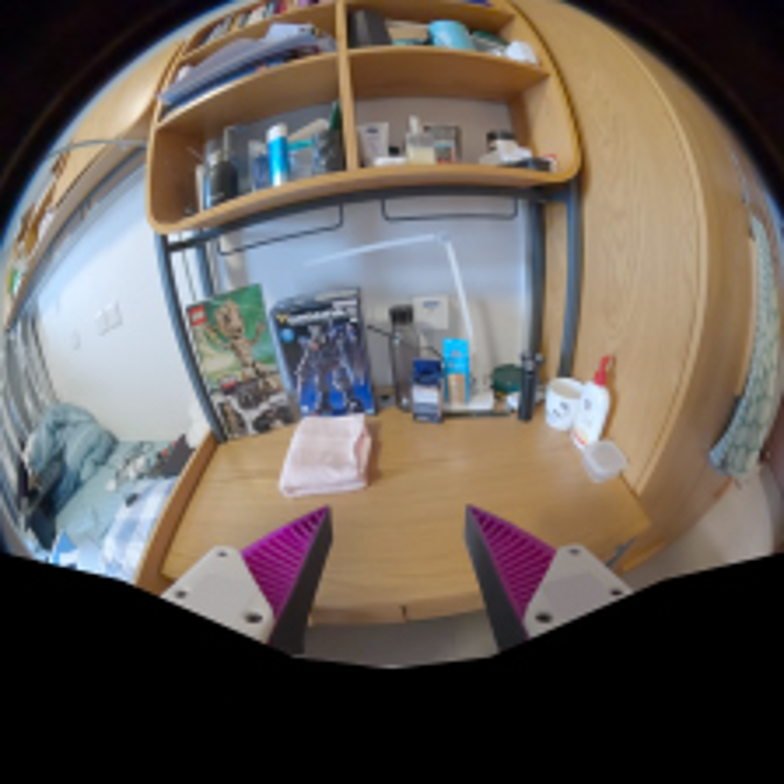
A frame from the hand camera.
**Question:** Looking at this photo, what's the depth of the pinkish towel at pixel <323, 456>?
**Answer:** About 0.60 m.

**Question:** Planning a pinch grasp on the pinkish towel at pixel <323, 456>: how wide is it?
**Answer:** About 0.17 m.

